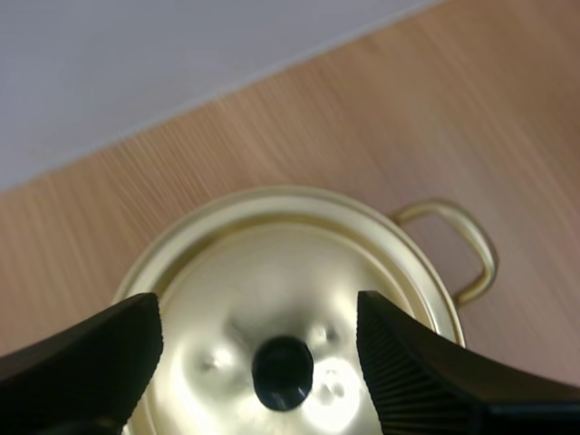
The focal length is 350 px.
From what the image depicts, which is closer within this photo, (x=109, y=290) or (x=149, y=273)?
(x=149, y=273)

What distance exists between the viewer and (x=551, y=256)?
0.825 ft

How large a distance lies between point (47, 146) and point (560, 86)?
380mm

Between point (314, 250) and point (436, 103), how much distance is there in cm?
17.6

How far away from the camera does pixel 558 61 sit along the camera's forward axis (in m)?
0.288

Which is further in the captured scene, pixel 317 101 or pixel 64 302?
pixel 317 101

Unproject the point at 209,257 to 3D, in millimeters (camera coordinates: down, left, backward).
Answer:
(20, 42, -172)

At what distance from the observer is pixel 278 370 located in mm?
156

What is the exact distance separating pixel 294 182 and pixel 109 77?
12.9 cm

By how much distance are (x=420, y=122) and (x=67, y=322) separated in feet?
0.929

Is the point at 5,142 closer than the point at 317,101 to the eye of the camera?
Yes

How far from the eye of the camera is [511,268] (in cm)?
24.8

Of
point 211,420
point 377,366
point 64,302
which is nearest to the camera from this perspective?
point 377,366

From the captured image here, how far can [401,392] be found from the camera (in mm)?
80

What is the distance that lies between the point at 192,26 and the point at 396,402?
201mm

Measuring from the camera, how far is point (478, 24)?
0.291m

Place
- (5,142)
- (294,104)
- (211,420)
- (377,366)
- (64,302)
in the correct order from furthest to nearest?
(294,104) > (64,302) > (5,142) > (211,420) > (377,366)

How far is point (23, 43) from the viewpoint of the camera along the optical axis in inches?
6.01

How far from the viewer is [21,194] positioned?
238 millimetres

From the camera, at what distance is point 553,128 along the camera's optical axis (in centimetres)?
27.4

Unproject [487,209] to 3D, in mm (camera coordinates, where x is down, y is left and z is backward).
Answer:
(-5, -140, -257)

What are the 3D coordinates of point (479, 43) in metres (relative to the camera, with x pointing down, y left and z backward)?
(-0.143, -0.151, -0.288)

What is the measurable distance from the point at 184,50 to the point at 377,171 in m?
0.150
